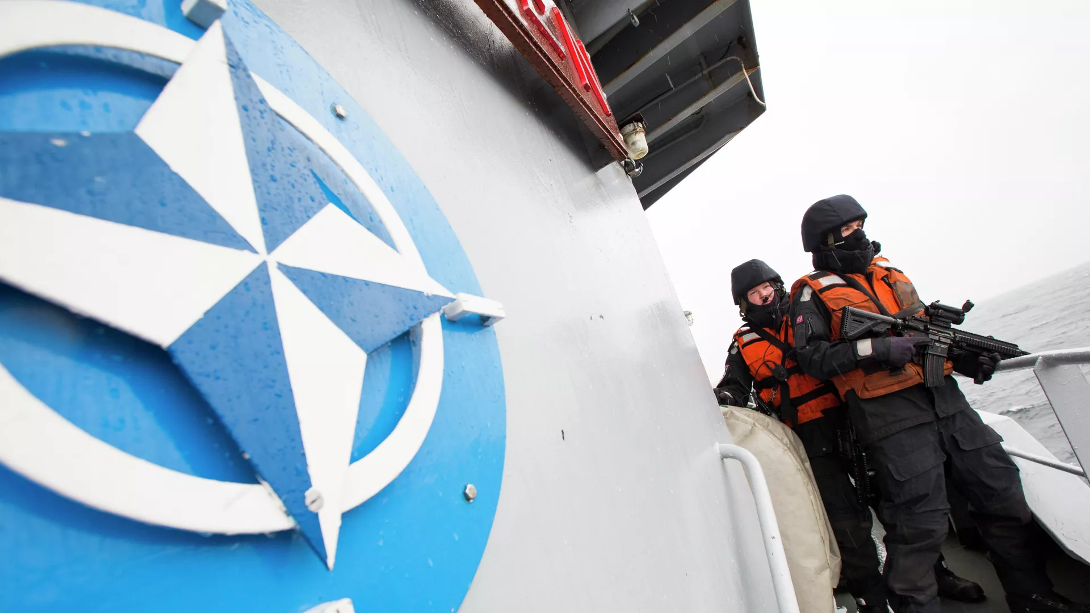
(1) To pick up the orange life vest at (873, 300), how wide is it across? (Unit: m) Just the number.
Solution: 0.51
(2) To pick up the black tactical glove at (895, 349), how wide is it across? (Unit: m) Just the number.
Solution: 0.12
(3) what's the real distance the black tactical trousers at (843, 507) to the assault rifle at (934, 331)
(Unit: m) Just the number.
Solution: 0.87
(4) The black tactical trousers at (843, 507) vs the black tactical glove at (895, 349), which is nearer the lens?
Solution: black tactical glove
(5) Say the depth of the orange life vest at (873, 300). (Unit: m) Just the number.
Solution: 2.35
